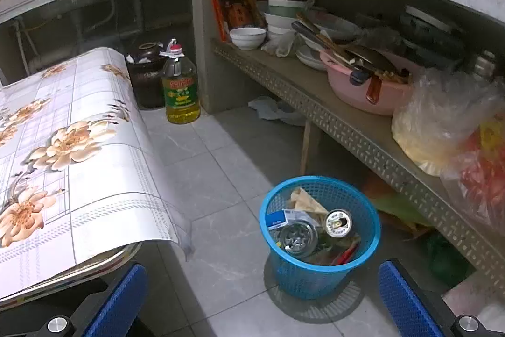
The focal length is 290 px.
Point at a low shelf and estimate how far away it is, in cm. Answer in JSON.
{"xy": [350, 139], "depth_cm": 57.1}
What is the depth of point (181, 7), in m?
1.340
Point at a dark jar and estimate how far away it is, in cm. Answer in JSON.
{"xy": [147, 74], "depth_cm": 117.5}
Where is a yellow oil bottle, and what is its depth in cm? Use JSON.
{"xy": [179, 88], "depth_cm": 112.1}
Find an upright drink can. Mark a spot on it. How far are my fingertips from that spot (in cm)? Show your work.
Where the fingertips would meet: pixel (267, 265), depth ≈ 12.9 cm
Upright drink can: pixel (338, 224), depth ≈ 57.4 cm
Forward = object depth - fingertip depth = 57.4 - 12.9 = 44.5 cm
Right of the fingertips ≈ 15.0 cm
Down from the fingertips ≈ 4.1 cm
Total distance = √(forward² + right² + down²) = √(44.5² + 15.0² + 4.1²) = 47.1 cm
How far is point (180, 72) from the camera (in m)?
1.079
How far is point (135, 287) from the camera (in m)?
0.099
